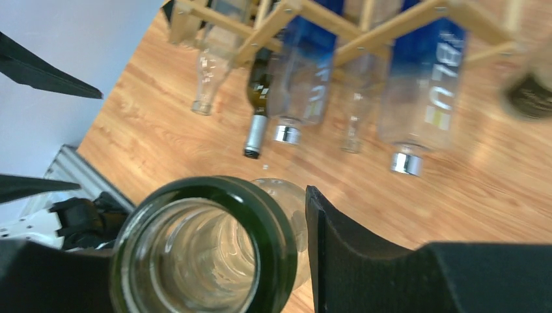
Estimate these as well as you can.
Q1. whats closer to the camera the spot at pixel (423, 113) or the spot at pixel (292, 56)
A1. spot at pixel (423, 113)

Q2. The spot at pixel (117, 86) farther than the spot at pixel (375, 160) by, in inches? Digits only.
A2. 9.8

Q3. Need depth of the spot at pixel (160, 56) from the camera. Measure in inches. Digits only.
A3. 27.0

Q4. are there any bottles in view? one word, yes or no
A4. Yes

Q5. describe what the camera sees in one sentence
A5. Several bottles, some clear and some dark, sit in a light wooden rack on a wood-look surface, with a clear, green-rimmed round object close to the camera by the dark gripper parts.

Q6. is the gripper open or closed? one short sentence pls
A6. The gripper looks open, with its dark fingers apart.

